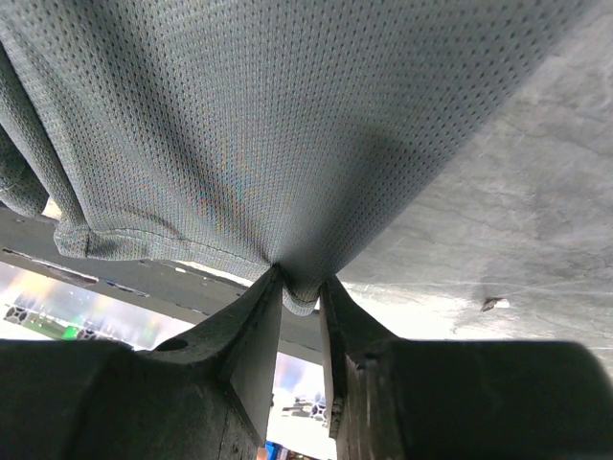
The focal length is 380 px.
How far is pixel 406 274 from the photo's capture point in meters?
0.132

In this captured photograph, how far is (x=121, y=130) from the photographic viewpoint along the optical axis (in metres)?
0.089

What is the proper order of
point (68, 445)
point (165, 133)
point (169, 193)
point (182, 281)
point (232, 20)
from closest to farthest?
point (68, 445)
point (232, 20)
point (165, 133)
point (169, 193)
point (182, 281)

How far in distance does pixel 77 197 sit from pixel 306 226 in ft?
0.239

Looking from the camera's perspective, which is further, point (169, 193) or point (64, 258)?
point (64, 258)

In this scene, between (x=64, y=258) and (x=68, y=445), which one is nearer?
(x=68, y=445)

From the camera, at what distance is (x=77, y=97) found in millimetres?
83

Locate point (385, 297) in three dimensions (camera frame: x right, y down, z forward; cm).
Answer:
(2.9, 2.9, 15.6)

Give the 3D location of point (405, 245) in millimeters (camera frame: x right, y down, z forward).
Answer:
(28, 5, 115)

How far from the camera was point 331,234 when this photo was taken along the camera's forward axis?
0.108m

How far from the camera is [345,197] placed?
93 millimetres

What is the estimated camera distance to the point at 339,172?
0.283 ft

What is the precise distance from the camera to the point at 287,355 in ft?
0.962

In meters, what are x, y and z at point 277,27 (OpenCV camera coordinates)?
(-0.006, -0.032, 0.060)

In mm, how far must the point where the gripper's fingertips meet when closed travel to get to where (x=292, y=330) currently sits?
95

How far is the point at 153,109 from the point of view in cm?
8.2

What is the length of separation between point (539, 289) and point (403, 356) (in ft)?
0.336

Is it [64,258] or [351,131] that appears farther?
[64,258]

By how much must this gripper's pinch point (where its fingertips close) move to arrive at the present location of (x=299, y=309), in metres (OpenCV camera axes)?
(-0.001, 0.016, 0.013)

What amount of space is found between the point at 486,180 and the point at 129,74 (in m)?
0.078

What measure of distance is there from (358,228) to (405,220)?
13 millimetres

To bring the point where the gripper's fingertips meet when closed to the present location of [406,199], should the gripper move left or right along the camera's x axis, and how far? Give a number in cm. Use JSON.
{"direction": "right", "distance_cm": 2.7}

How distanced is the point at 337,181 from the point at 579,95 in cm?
4.8

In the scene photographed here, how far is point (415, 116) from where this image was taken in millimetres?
68

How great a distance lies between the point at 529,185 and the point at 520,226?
0.052 feet

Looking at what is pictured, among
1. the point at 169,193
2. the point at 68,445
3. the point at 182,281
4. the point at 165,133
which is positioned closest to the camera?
the point at 68,445

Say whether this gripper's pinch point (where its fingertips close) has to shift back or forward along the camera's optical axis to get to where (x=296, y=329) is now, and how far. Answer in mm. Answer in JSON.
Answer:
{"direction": "forward", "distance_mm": 79}
